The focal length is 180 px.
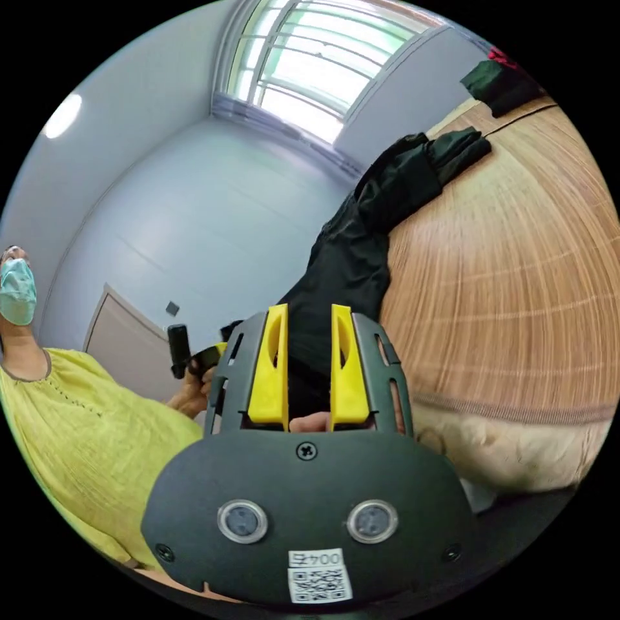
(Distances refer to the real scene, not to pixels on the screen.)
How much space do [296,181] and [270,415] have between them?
2.27 metres

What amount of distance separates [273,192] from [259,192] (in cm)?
14.4

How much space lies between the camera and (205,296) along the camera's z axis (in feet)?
4.39

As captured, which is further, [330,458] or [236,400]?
[236,400]

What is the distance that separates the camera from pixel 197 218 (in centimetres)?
133.7

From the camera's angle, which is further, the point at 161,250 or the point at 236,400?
the point at 161,250

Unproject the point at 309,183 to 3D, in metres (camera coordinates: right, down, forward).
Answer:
(-0.006, -1.534, 1.757)

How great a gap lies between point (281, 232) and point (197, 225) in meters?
0.81

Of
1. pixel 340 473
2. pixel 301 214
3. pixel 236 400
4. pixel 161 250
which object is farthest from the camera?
pixel 301 214

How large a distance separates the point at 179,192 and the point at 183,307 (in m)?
1.22

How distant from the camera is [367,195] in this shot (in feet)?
1.63

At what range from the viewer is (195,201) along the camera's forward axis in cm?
133.3

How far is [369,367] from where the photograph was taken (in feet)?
0.25

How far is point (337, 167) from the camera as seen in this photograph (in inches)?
68.71

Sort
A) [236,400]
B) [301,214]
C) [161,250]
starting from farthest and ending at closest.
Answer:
[301,214] > [161,250] > [236,400]

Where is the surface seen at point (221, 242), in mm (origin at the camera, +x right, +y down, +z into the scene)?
(-793, -648, 1409)

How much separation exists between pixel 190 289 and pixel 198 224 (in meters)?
0.62

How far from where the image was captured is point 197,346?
4.198 ft

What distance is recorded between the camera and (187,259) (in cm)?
130.0

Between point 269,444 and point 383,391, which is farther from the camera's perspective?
point 383,391

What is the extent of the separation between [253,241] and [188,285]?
688 millimetres

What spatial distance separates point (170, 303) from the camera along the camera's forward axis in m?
1.23

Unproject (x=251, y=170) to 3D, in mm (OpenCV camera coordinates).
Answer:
(-653, -1612, 1549)
